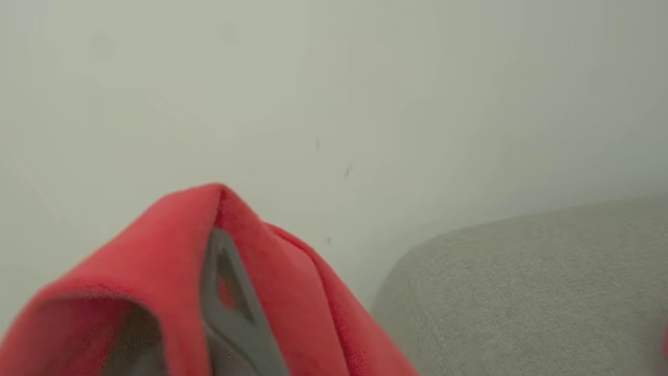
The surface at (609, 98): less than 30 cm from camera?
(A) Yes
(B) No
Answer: (B) No
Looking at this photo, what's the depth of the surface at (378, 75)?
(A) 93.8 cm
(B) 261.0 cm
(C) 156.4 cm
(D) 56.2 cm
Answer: (D) 56.2 cm
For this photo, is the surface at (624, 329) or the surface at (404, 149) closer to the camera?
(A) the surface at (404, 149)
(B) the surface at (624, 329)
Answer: (B) the surface at (624, 329)
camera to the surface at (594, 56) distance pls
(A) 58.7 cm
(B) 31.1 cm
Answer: (A) 58.7 cm
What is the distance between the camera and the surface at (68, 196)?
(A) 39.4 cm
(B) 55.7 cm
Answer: (B) 55.7 cm
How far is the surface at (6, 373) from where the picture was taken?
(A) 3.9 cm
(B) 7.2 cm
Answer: (B) 7.2 cm
